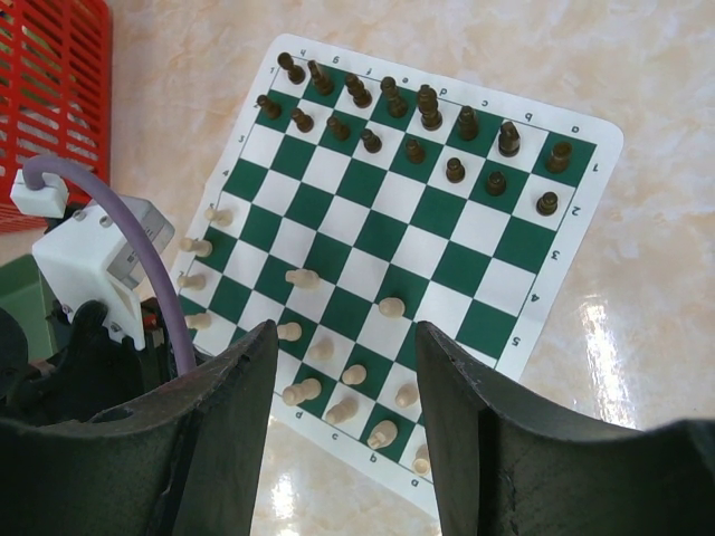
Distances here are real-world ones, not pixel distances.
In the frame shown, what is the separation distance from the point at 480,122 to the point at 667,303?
198 millimetres

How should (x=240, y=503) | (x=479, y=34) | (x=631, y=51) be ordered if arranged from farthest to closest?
(x=479, y=34), (x=631, y=51), (x=240, y=503)

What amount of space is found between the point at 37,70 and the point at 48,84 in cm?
2.0

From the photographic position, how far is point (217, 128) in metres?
0.445

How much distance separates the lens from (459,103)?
0.373 metres

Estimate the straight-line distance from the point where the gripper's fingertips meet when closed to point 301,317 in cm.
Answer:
25.0

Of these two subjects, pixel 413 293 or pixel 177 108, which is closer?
pixel 413 293

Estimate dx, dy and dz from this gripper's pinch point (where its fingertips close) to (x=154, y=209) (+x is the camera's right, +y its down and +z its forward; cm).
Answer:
(-9.8, -5.1, 7.0)

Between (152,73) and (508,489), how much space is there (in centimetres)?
54.7

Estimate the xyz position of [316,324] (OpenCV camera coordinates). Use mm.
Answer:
(-36, 47, 389)

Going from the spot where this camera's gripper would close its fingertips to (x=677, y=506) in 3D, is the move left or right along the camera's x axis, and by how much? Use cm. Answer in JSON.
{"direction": "right", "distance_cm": 3.0}

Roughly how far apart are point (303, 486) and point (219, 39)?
0.449m

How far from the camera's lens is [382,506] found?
35.6cm

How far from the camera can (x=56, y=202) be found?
20.8 centimetres

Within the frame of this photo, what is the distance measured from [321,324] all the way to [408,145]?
0.554ft

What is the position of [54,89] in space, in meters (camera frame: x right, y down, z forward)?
(-0.295, -0.177, 0.421)

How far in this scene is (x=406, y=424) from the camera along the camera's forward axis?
14.04 inches

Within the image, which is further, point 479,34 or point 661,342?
point 479,34

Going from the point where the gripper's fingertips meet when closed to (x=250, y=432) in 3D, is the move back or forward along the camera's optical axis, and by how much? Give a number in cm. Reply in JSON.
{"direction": "back", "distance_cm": 4.1}

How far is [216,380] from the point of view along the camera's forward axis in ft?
0.300

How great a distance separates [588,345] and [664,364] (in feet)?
0.166

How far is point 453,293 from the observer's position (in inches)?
14.03

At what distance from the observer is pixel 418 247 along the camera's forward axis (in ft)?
1.211

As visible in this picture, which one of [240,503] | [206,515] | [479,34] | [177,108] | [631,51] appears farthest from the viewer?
[177,108]

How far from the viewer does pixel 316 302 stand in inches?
15.39

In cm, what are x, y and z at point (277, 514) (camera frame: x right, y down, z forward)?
(-7.0, 21.3, 38.1)

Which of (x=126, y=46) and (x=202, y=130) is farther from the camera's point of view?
(x=126, y=46)
